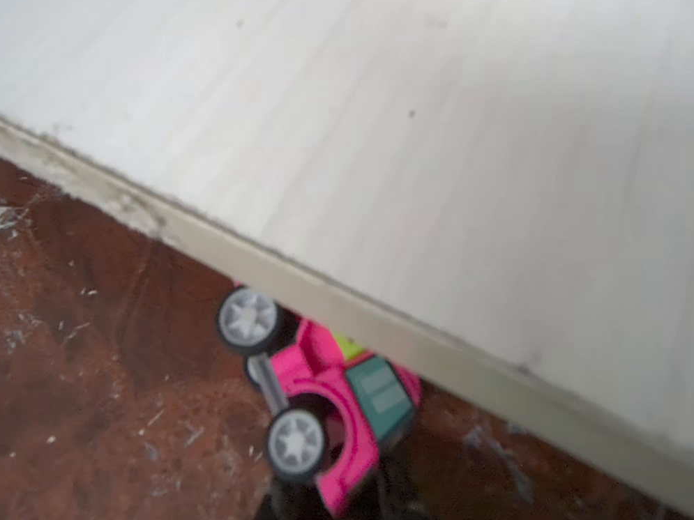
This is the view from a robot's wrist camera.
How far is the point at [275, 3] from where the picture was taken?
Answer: 3 in
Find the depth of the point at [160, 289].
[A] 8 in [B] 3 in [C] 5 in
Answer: [C] 5 in
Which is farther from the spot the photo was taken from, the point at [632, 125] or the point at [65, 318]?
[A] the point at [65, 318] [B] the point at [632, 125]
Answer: [A] the point at [65, 318]
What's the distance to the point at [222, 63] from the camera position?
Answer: 3 in
